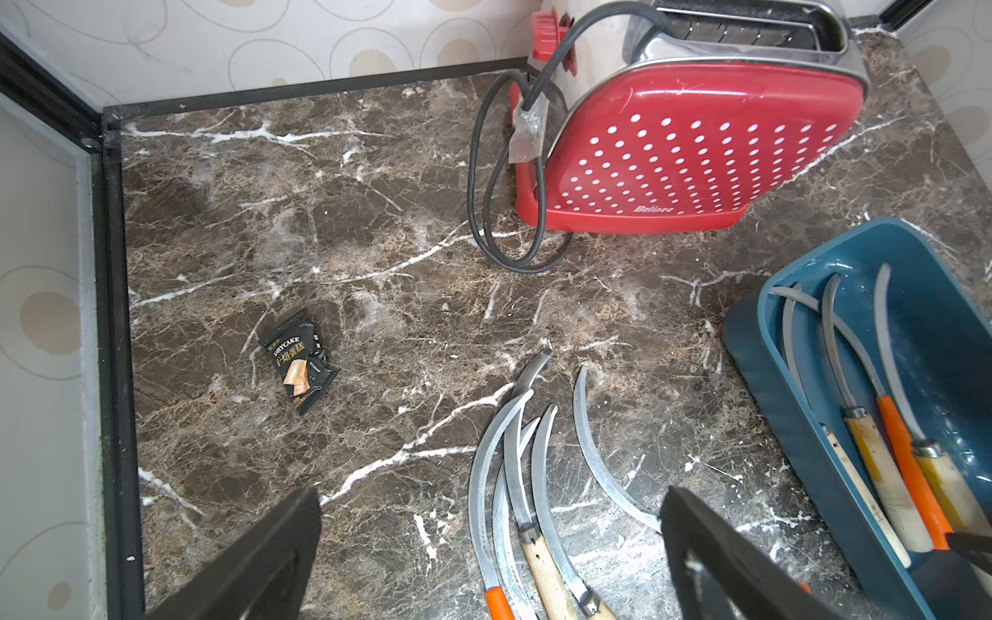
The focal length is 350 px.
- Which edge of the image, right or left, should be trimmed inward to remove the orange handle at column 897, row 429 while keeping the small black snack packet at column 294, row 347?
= right
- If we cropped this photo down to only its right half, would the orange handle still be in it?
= yes
